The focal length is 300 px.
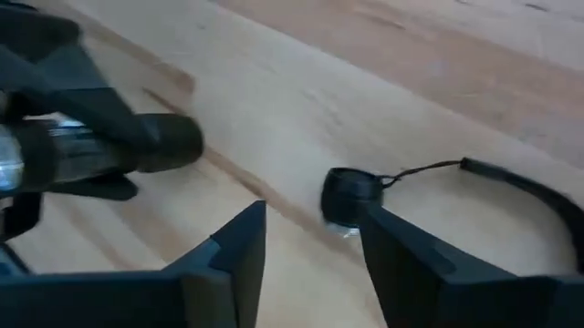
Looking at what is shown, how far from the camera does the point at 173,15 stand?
8.23 inches

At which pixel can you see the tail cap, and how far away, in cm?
(348, 200), 14.7 cm

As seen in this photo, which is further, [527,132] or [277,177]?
[277,177]

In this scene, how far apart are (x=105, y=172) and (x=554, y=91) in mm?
207

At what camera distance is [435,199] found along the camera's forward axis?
14.2 centimetres

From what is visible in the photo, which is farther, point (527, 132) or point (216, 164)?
point (216, 164)

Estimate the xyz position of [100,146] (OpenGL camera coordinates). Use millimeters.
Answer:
(-95, 9, -146)

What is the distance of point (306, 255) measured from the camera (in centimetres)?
18.3

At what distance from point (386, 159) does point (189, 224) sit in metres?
0.16

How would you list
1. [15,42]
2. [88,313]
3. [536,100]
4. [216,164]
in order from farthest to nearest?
[216,164]
[15,42]
[536,100]
[88,313]

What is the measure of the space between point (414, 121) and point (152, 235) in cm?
23.2

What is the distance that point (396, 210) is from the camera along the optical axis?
0.498 ft

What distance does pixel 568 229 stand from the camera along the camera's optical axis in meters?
0.12

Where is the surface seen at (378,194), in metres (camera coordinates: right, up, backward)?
(0.044, -0.015, -0.148)

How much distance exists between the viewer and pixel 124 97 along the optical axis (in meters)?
0.25

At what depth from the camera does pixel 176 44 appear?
0.21 metres

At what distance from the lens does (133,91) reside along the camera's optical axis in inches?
9.58

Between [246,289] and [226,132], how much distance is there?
13.8 cm
